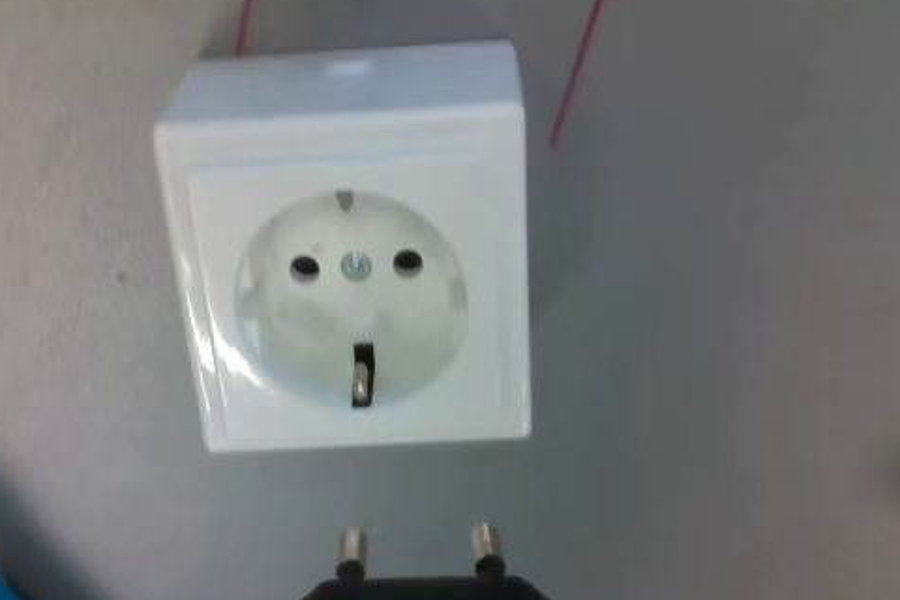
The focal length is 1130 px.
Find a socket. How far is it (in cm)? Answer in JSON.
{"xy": [345, 197], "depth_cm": 18.8}
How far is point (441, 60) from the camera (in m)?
0.209
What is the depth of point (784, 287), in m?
0.243
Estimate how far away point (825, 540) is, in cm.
27.2
